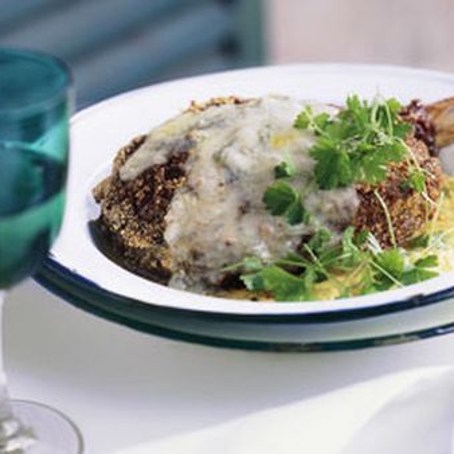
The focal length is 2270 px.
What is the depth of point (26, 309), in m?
1.02
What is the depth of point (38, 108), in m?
0.86
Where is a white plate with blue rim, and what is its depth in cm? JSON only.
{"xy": [447, 302], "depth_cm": 97.0}
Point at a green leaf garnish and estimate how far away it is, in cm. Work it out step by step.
Location: (356, 141)
Endpoints: (312, 156), (409, 124)
Apparent span = sqrt((409 - 312)^2 + (156 - 124)^2) = 102 px
Actual span ≈ 4.7 cm
Depth = focal length * actual span / apparent span = 2270 * 4.7 / 102 = 104.6 cm
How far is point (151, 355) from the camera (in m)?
0.99
